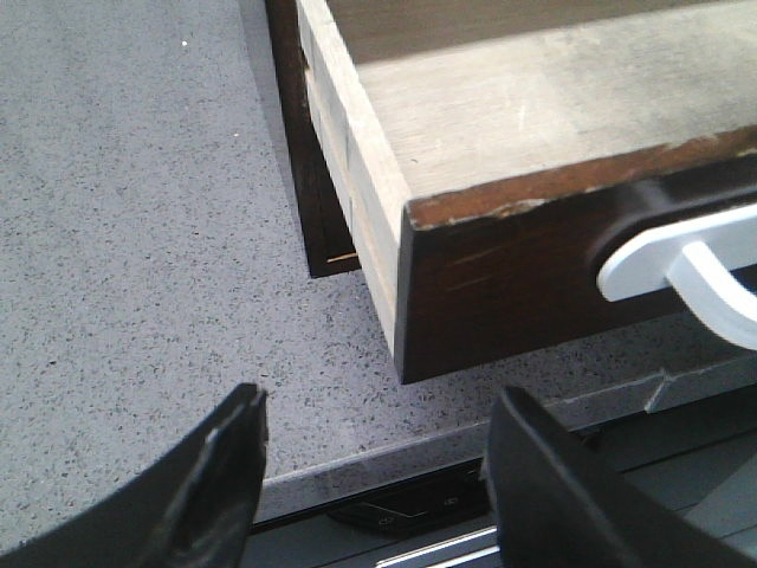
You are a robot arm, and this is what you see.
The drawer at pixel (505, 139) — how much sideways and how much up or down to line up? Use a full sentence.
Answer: The planar move that aligns the end effector with the drawer is 0.060 meters to the right and 0.030 meters up.
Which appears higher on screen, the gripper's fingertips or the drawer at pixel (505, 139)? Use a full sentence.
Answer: The drawer at pixel (505, 139) is higher in the photo.
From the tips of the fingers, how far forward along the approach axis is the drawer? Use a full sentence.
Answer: In the gripper's forward direction, the gap from the tips to the drawer measures 0.170 meters.
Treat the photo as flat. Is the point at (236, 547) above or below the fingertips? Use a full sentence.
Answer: The point at (236, 547) appears below the fingertips in the photo.
